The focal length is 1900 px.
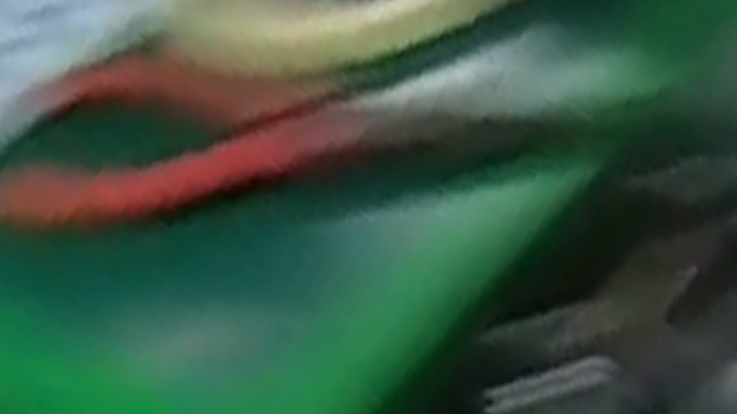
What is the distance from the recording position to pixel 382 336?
42.1 centimetres

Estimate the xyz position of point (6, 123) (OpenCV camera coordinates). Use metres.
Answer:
(-0.092, -0.021, 0.489)

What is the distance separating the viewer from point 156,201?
17.82 inches

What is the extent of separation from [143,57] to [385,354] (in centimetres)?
13.2

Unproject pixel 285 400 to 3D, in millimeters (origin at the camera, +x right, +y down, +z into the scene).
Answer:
(-18, 41, 408)

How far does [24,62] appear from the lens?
1.721 feet

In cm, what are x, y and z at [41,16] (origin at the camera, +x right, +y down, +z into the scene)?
(-9.2, -5.4, 54.4)

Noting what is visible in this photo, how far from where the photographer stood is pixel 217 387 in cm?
41.0

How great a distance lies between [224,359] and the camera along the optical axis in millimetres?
412

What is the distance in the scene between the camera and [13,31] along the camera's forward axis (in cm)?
53.9

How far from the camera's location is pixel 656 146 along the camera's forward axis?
482 mm

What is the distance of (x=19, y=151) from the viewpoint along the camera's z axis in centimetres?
47.9

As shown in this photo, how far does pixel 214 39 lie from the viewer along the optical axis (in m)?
0.506
